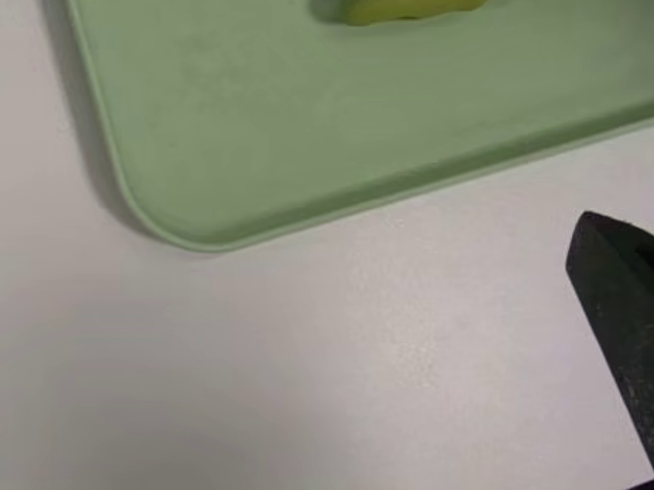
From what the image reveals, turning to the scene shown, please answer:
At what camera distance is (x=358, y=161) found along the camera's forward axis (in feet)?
1.105

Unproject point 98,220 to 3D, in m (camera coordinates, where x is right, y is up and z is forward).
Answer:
(-0.079, 0.008, 0.305)

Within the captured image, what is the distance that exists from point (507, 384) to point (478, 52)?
0.413 feet

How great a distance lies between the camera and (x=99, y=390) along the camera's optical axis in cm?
30.8

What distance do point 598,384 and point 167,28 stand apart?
21.7 centimetres

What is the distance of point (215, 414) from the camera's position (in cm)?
32.4

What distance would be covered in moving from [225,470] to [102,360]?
0.200 feet

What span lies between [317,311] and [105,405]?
0.275 ft

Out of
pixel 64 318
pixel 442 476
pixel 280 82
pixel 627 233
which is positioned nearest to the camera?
pixel 627 233

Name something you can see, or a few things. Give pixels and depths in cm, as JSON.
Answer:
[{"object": "tray", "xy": [225, 82], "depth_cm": 31.8}]

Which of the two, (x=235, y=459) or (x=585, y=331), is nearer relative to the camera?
(x=235, y=459)

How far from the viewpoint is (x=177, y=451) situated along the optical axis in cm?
31.9

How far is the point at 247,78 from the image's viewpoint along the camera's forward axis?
0.321 metres

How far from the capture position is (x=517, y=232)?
36.4cm

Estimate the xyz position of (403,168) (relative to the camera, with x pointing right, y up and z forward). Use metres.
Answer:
(0.026, 0.028, 0.343)

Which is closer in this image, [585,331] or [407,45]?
[407,45]

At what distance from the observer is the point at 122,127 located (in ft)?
1.001

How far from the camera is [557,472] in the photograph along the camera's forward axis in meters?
0.375
